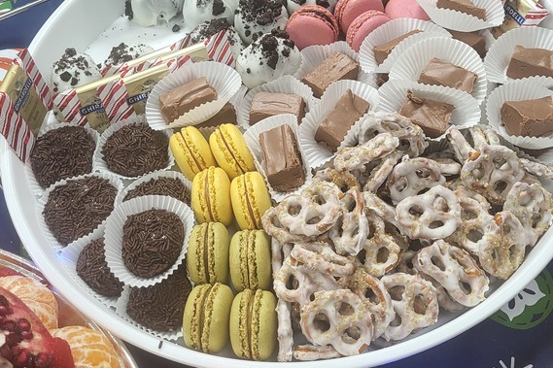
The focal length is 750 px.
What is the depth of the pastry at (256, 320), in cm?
46.6
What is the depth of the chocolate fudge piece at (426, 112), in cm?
53.1
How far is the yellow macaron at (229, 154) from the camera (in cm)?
51.7
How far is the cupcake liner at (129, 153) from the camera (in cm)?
52.6
